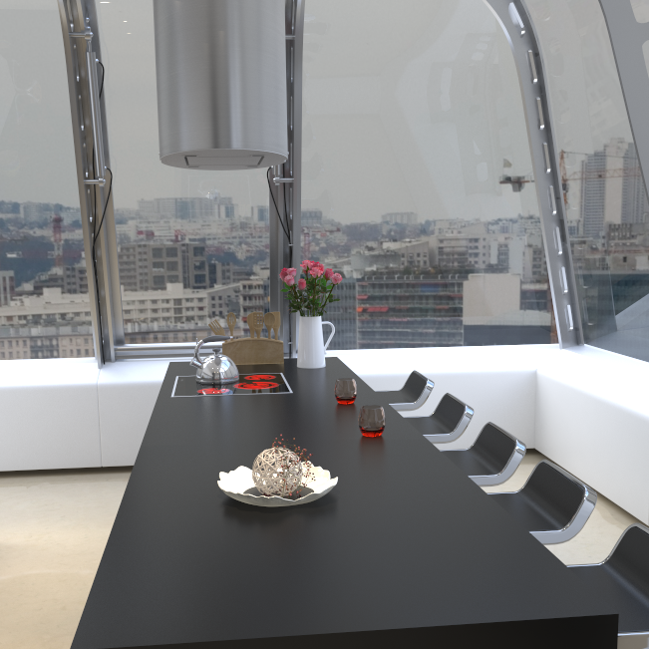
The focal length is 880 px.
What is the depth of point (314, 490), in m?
2.442
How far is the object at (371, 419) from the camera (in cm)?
320.2
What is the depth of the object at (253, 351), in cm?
513.9
